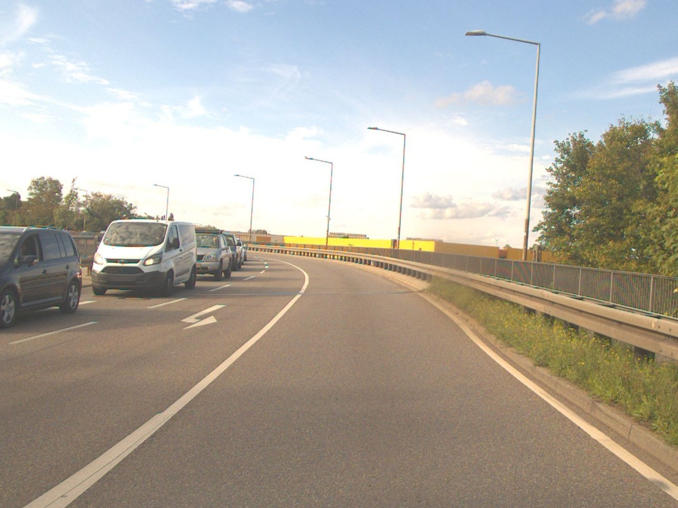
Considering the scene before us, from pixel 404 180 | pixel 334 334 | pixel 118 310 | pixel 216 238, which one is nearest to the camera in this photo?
pixel 334 334

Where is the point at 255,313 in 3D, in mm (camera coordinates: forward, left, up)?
(16296, 1768, -1200)

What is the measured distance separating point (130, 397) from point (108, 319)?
295 inches

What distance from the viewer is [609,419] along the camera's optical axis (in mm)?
6659

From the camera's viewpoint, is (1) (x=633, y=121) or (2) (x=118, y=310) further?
(1) (x=633, y=121)

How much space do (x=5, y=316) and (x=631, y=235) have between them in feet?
61.5

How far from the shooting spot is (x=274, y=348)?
11.0 m

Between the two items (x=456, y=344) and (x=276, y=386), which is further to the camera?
(x=456, y=344)

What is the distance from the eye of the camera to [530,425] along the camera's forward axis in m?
6.61

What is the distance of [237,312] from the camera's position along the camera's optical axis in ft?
53.5

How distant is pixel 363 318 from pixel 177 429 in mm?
9249

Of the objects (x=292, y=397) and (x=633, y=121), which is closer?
(x=292, y=397)

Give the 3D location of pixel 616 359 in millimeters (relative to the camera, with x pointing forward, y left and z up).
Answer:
(8337, -3047, -1097)

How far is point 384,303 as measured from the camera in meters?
19.2

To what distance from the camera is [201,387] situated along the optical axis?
8.09 m

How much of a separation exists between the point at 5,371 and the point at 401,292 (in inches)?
644

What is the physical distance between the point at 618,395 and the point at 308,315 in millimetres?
9725

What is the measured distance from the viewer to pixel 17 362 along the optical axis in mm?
9597

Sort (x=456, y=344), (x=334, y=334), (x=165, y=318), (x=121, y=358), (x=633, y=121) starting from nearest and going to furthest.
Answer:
1. (x=121, y=358)
2. (x=456, y=344)
3. (x=334, y=334)
4. (x=165, y=318)
5. (x=633, y=121)

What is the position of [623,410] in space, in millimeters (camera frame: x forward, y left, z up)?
(6528, -2442, -1283)

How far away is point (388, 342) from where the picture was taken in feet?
38.3

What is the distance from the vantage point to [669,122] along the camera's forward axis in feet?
74.4

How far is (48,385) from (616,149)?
2115cm
